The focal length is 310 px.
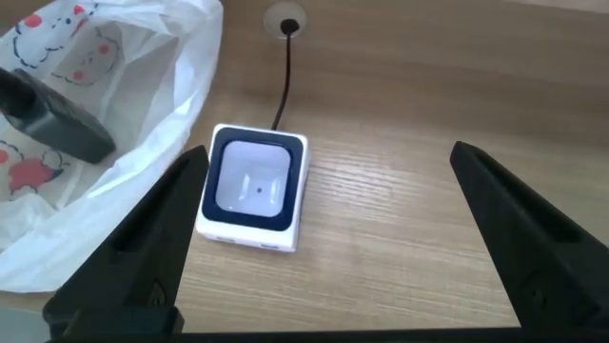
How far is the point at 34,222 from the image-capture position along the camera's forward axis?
12.17 inches

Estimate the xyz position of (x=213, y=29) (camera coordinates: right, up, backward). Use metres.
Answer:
(-0.096, 0.151, -0.334)

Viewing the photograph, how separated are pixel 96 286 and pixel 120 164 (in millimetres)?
269

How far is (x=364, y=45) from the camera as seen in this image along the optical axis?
401mm

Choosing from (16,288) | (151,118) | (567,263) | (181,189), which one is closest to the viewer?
(567,263)

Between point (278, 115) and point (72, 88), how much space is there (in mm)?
255

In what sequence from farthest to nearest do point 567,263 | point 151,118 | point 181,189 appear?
point 151,118
point 181,189
point 567,263

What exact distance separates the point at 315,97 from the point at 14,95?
0.28 meters

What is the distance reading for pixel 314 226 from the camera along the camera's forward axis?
334 millimetres

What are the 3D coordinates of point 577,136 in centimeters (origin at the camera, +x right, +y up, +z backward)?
(31.9, 3.9, -36.1)

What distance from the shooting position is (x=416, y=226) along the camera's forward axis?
0.33 metres

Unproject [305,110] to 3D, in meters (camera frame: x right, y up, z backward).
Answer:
(0.003, 0.071, -0.374)

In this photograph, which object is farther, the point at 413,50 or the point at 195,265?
the point at 413,50

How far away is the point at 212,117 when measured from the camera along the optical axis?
1.225 feet

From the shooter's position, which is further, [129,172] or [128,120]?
[128,120]

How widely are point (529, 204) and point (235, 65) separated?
1.216 ft

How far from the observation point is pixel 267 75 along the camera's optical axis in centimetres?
38.9

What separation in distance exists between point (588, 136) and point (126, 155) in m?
0.51

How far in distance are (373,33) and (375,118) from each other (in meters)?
0.12

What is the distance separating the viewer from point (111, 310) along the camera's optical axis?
60 mm

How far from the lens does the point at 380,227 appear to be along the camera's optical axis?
333 mm

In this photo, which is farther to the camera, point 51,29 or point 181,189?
point 51,29

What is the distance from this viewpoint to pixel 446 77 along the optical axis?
38.6 cm
